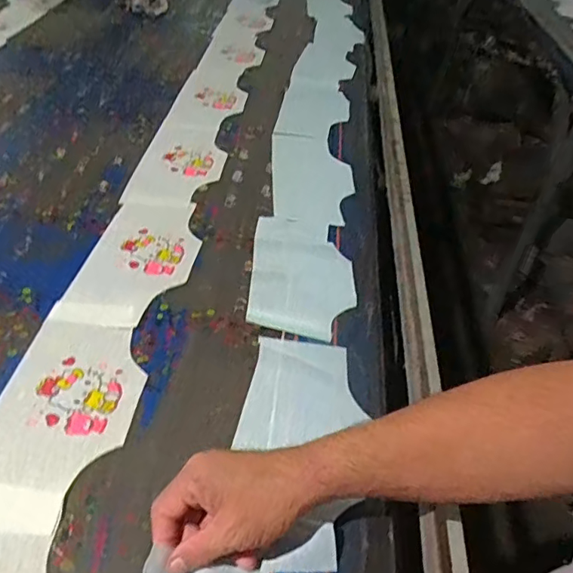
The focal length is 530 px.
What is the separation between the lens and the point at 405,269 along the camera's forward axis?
0.775 m

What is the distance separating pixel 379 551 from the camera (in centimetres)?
45.3

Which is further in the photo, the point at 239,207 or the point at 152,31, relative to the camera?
the point at 152,31

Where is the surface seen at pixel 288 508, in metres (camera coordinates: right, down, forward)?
(0.002, 0.168, 0.391)

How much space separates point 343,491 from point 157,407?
0.223 metres

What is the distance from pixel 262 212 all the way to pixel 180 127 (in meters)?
0.303

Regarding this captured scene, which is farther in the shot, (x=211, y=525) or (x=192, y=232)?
(x=192, y=232)

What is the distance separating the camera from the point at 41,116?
1.001 meters

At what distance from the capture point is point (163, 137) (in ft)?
3.157

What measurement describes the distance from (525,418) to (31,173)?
2.606 ft

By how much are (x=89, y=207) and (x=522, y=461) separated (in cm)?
67.1

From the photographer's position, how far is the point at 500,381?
0.404 metres

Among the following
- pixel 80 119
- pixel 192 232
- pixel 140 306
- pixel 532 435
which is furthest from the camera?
pixel 80 119

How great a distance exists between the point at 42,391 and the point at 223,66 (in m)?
0.929

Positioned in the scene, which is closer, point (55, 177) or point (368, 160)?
point (55, 177)

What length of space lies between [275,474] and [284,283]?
13.25 inches

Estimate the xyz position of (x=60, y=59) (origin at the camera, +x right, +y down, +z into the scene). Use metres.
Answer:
(-0.511, -0.510, 1.256)

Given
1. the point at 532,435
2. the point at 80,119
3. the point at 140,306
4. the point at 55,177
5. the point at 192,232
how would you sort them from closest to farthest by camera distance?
the point at 532,435 → the point at 140,306 → the point at 192,232 → the point at 55,177 → the point at 80,119

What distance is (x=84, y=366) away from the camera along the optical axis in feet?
1.873

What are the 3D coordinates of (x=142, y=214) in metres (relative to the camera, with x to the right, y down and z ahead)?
(-0.211, -0.104, 0.793)

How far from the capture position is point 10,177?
0.842m

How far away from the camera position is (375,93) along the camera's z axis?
122.4 centimetres

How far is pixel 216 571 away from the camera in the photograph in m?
0.403
